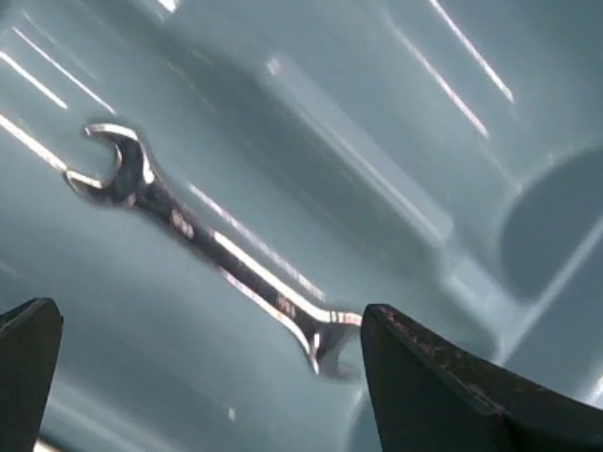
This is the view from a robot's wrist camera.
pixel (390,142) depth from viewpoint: 28.3 centimetres
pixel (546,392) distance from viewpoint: 9.4 centimetres
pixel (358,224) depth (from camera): 24.1 centimetres
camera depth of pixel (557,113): 29.8 centimetres
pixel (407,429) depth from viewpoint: 11.6 centimetres
